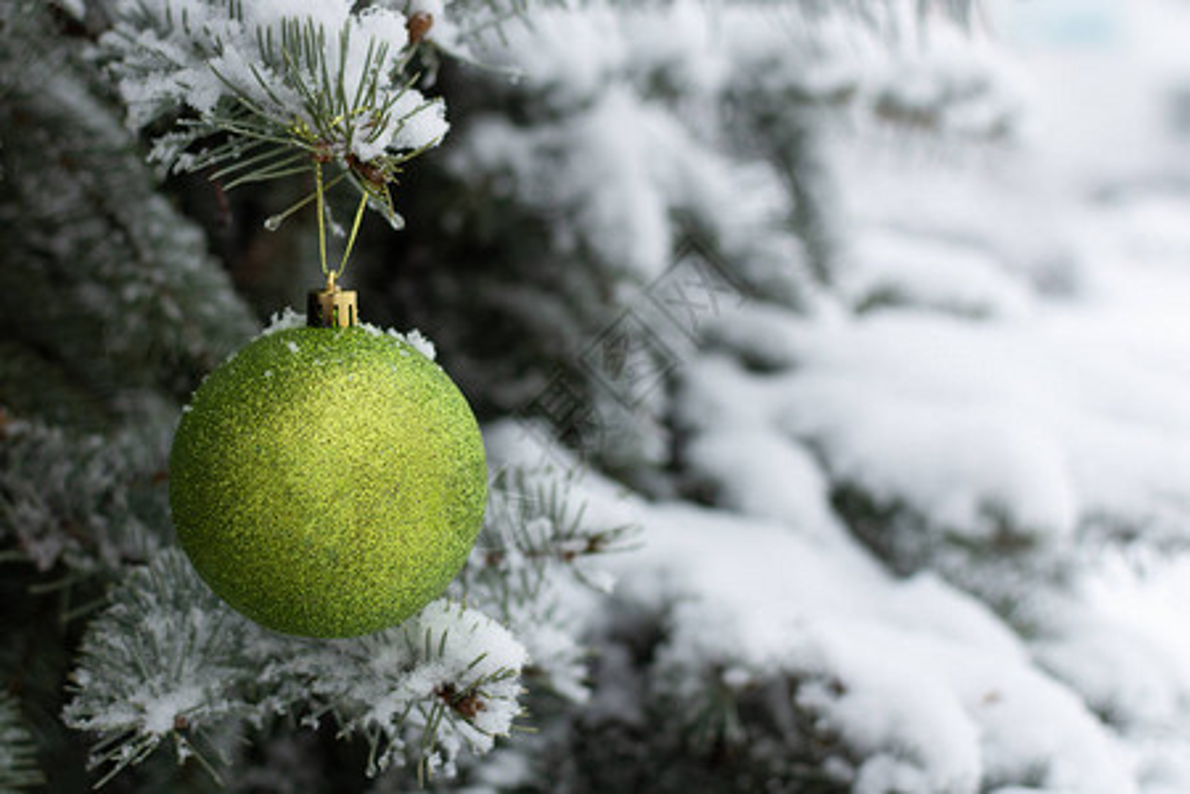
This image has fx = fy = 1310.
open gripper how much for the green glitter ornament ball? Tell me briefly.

About 7.0 centimeters, judging by the image.

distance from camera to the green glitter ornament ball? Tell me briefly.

About 28.3 centimeters.

